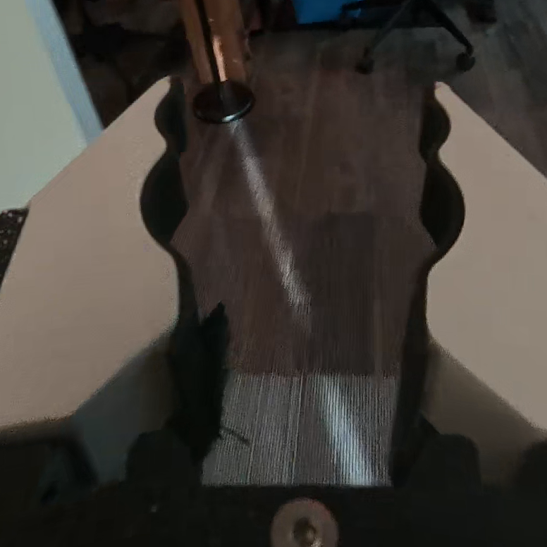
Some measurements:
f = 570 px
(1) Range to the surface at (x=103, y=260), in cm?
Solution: About 8.5 cm
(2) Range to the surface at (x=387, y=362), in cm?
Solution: About 137.0 cm
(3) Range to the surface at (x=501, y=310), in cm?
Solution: About 7.7 cm
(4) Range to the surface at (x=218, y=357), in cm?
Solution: About 143.2 cm
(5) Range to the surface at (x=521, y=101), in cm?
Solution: About 187.8 cm
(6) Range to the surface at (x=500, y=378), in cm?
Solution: About 7.0 cm
